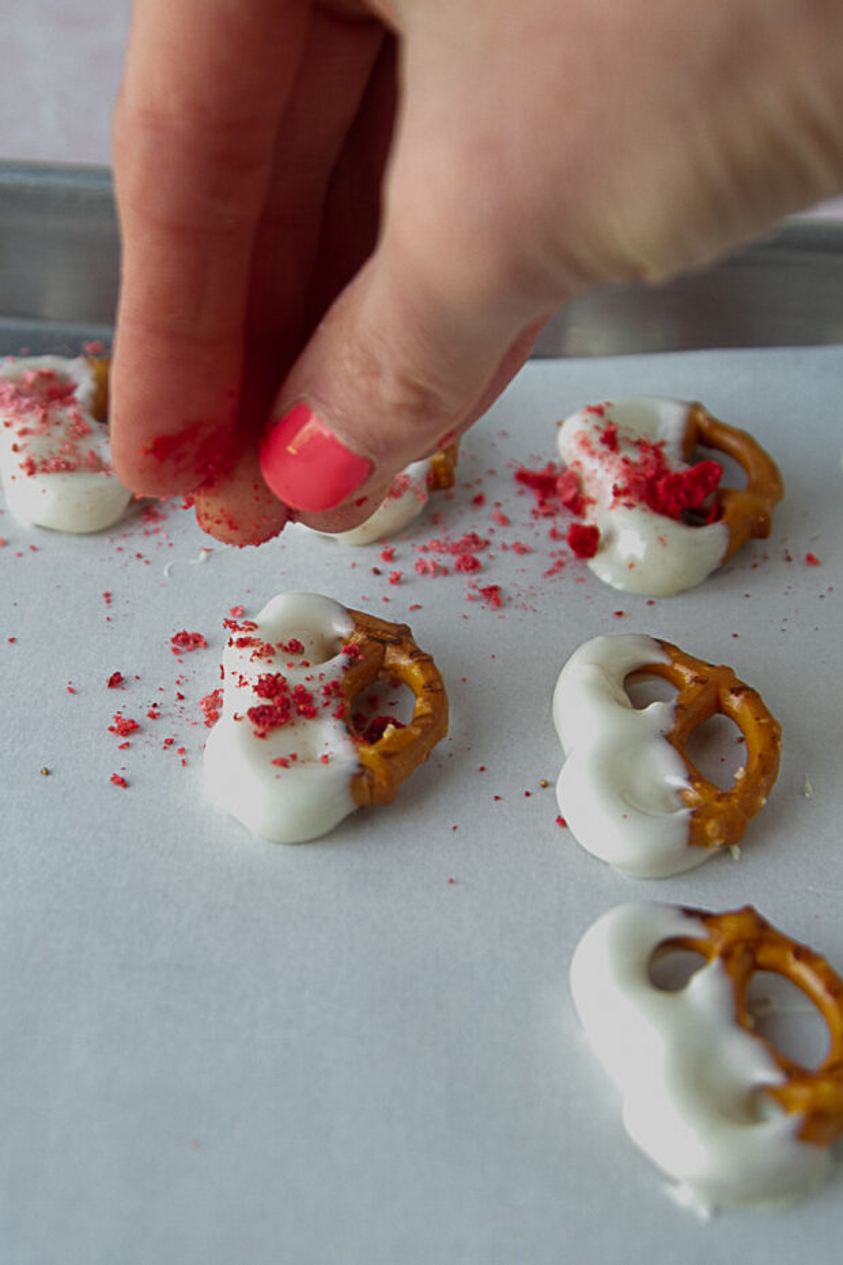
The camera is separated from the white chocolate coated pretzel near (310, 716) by 36.2 cm.
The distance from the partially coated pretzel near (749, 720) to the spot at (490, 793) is 4.7 cm.
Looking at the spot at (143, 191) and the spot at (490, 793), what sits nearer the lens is the spot at (143, 191).
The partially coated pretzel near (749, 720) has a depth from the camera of 36.2 cm.
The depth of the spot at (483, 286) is 26.6 cm.
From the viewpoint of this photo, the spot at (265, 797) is 34.8 cm away.
